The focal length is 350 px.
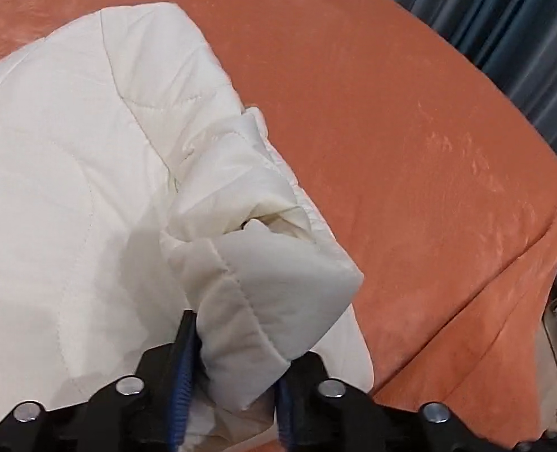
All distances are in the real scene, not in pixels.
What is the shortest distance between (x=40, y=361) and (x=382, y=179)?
14.53 inches

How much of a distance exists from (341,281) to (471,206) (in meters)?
0.423

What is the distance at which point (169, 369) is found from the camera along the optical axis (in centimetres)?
7.8

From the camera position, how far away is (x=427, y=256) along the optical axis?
0.342 m

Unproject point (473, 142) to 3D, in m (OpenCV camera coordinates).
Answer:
(0.363, -0.152, 0.552)

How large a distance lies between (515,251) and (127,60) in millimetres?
505

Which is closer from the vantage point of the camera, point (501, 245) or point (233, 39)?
point (501, 245)

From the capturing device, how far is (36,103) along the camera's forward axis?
140 mm

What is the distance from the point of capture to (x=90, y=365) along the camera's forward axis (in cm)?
10.7

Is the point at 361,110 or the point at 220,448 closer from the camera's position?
the point at 220,448

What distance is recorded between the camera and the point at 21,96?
139 millimetres

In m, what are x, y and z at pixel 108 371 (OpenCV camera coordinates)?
(-0.061, 0.054, 0.108)

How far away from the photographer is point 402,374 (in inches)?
10.02

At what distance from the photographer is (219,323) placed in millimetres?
92

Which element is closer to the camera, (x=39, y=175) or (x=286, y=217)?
(x=286, y=217)

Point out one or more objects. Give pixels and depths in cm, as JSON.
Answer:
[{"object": "cream quilted garment", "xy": [35, 215], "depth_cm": 12.2}, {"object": "orange bedspread", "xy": [401, 119], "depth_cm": 48.9}]

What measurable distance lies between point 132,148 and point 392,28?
3.002 feet

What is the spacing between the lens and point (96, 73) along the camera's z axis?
155mm
